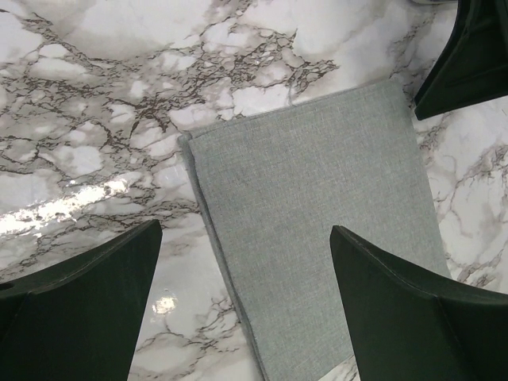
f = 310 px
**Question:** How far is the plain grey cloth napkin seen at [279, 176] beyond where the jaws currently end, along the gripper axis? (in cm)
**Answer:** 11.9

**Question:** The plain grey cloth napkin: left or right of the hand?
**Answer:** right

